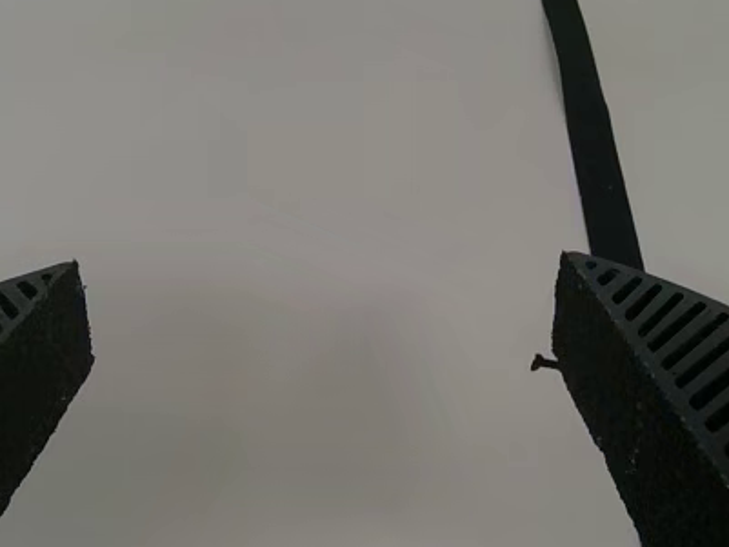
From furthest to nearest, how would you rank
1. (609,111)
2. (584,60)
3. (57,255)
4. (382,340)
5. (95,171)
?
(584,60), (609,111), (95,171), (57,255), (382,340)

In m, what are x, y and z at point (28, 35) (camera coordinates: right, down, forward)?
(-0.212, -0.150, 0.449)

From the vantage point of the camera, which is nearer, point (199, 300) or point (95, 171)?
point (199, 300)

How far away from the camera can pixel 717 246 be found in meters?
0.35

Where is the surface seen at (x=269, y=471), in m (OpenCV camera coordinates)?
(-0.037, 0.078, 0.278)

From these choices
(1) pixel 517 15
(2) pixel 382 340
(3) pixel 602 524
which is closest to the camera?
(3) pixel 602 524

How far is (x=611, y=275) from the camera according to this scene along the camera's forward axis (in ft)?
0.36

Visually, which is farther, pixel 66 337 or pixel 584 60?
pixel 584 60

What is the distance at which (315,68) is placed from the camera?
0.43 m

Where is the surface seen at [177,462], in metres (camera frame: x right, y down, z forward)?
(-0.074, 0.075, 0.281)

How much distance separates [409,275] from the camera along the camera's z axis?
1.105 ft

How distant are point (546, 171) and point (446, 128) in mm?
61

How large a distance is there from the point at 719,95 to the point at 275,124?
0.849 ft

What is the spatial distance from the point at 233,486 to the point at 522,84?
0.926 ft

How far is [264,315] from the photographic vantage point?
1.059ft

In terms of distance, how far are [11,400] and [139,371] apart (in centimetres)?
21.3

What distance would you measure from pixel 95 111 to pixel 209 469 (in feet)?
0.76

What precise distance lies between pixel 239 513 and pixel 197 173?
0.18 metres

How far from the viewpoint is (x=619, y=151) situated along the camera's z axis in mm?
388

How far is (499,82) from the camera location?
1.384 feet

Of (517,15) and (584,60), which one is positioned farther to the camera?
(517,15)

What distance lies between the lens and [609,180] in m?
0.38

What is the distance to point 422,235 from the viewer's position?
13.84 inches
